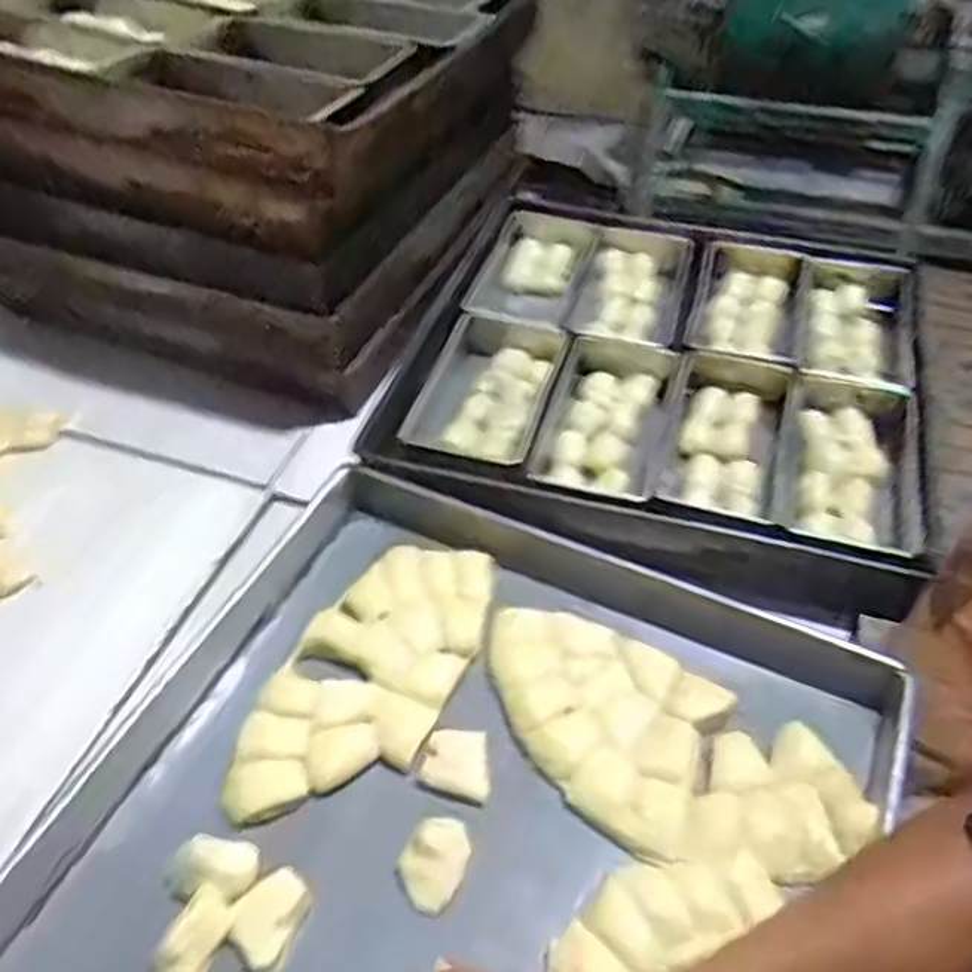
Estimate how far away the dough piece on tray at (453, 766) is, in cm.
59.2
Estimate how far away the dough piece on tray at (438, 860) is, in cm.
54.3
